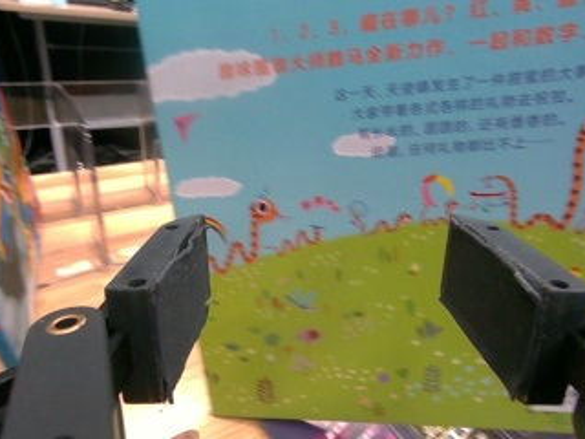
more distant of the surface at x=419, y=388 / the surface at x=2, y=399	surface at x=419, y=388
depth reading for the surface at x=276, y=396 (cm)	21.2
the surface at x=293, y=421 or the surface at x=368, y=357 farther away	surface at x=293, y=421
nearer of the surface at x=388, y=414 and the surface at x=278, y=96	surface at x=278, y=96
